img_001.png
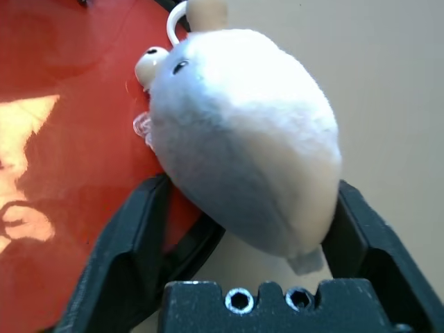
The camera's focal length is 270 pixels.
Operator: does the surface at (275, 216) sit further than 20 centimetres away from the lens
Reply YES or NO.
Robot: NO.
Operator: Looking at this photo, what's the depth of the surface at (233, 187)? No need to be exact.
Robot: 9 centimetres.
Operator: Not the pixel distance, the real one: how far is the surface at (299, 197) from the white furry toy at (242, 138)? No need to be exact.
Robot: 3 centimetres.
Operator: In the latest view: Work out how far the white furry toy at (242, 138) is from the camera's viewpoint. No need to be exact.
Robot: 8 centimetres.
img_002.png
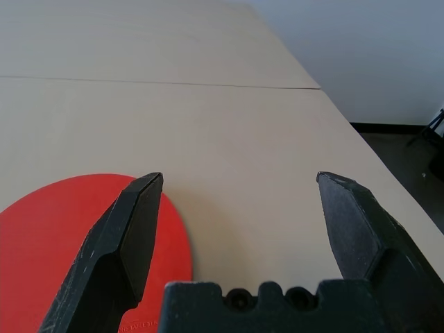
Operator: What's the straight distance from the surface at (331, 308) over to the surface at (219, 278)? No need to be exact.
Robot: 13 centimetres.
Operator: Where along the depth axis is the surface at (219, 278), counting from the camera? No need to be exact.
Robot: 18 centimetres.
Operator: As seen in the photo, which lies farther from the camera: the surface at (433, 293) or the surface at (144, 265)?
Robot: The surface at (144, 265).
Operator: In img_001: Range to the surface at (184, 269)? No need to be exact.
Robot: 13 centimetres.
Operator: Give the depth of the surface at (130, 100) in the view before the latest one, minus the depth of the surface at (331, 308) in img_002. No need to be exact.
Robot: 7 centimetres.
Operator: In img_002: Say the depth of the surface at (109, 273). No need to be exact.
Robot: 8 centimetres.
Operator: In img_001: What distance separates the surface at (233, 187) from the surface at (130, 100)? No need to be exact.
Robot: 7 centimetres.
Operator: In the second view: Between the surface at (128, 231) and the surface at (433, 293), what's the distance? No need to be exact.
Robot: 8 centimetres.
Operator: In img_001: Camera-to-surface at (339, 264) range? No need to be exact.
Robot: 10 centimetres.
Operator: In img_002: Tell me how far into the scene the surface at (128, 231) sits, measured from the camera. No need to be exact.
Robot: 8 centimetres.
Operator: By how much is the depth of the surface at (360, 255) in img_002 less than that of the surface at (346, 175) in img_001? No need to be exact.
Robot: 9 centimetres.
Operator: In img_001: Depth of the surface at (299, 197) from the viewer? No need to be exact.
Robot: 9 centimetres.
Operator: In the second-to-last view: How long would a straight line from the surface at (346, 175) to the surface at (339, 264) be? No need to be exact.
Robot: 9 centimetres.
